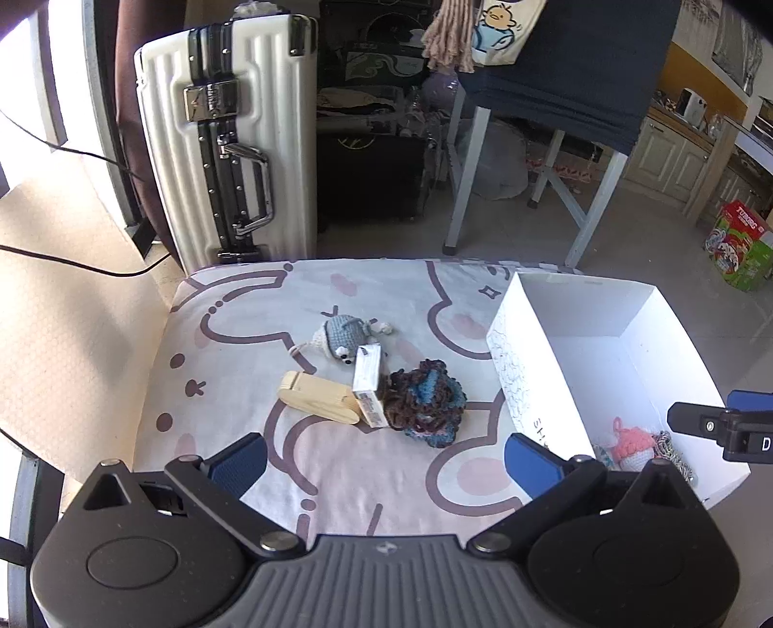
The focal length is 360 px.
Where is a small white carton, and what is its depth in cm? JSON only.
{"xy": [370, 387], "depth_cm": 32.4}
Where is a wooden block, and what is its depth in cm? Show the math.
Pixel: (319, 396)
Endpoints: (280, 386), (360, 409)
Size in pixels = sqrt((360 - 280)^2 + (409 - 386)^2) = 83 px
Real size ≈ 8.6 cm
Distance = focal length * real size / size in pixels = 360 * 8.6 / 83 = 37.3 cm
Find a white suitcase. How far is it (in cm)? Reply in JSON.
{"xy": [227, 140], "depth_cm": 37.2}
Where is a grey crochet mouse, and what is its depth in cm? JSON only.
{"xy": [343, 334], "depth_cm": 39.7}
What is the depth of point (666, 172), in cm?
130.7
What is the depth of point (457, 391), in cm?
36.9
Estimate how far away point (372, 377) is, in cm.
33.1
